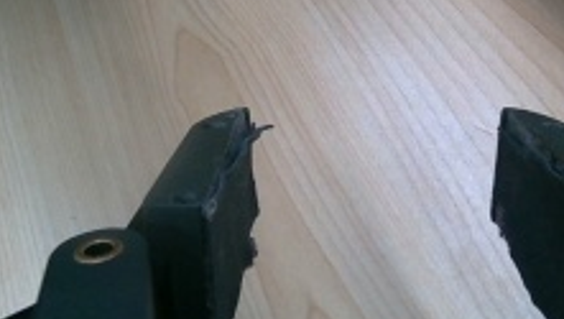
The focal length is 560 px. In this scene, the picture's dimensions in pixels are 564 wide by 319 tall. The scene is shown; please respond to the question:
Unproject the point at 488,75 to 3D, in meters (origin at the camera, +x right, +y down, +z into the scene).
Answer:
(0.076, -0.031, 0.196)

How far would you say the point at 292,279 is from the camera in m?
0.18

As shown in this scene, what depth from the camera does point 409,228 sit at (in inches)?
7.09

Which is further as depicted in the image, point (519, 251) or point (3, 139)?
point (3, 139)

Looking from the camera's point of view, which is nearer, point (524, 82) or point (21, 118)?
point (524, 82)

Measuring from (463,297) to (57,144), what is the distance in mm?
162

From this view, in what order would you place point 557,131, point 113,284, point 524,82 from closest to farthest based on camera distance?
point 113,284 → point 557,131 → point 524,82

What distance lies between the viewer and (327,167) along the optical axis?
19.5 centimetres

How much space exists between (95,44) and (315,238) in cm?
13.2

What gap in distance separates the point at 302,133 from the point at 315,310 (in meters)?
0.06

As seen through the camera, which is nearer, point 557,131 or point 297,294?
point 557,131

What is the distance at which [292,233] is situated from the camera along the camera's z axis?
0.19m

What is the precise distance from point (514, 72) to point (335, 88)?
0.216 ft

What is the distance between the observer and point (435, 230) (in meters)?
0.18

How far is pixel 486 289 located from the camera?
0.17m

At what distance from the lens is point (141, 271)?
0.222 feet

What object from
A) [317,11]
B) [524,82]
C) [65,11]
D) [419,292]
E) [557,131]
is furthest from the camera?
[65,11]

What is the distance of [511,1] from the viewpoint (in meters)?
0.21

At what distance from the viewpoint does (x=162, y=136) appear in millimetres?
216

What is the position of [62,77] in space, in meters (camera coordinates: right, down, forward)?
(-0.091, -0.035, 0.240)

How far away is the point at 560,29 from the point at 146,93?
16.2 centimetres

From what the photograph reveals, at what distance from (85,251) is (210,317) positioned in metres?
0.02

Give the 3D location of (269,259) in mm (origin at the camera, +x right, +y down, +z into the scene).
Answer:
(-4, 33, 187)
